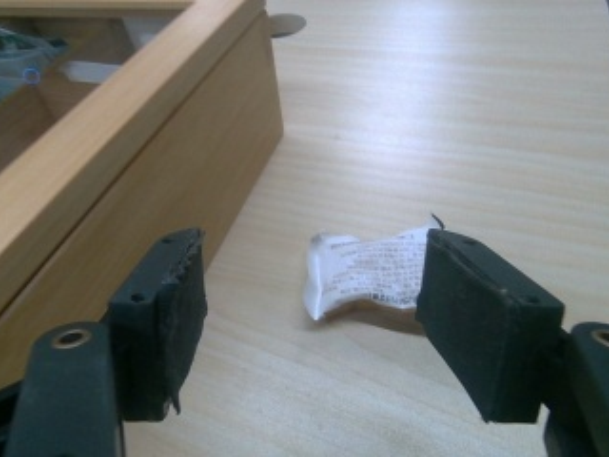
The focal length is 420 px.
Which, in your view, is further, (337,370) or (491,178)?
(491,178)

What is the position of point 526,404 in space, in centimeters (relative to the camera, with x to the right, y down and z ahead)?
(3.8, 3.1, 7.5)

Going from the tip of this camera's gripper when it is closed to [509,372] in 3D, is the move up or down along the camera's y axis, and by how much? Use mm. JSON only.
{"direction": "down", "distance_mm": 18}

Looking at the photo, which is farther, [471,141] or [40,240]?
[471,141]

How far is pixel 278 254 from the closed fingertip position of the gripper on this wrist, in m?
0.084

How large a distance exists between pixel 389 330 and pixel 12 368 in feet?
0.418

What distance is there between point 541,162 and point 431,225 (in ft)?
0.247

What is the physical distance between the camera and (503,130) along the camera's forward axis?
243 millimetres

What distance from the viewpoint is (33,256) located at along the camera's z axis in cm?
10.0

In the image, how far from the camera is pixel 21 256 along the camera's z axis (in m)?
0.097

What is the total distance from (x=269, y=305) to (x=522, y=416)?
116mm

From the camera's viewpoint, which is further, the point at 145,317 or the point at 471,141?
the point at 471,141

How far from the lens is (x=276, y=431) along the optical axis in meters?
0.145

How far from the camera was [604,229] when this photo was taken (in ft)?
0.635

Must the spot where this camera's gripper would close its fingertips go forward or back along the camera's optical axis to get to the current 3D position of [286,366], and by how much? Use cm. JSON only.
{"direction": "forward", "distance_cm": 4.7}

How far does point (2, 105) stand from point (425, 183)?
0.197 meters

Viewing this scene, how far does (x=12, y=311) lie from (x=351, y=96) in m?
0.235

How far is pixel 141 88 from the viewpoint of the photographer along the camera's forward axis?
0.444 feet

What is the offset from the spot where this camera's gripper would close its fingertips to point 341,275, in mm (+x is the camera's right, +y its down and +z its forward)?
(14, 12, 57)

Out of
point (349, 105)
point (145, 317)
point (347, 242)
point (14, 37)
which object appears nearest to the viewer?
point (145, 317)

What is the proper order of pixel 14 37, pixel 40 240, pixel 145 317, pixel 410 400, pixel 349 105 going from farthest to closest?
1. pixel 349 105
2. pixel 14 37
3. pixel 410 400
4. pixel 40 240
5. pixel 145 317

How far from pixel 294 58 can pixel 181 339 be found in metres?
0.287

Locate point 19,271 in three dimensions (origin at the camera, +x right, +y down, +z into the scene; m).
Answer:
(-0.070, 0.011, 0.097)

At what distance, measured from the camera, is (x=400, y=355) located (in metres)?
0.161

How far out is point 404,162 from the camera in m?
0.231

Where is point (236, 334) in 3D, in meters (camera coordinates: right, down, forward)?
(-0.028, 0.044, 0.170)

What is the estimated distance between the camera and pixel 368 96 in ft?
0.908
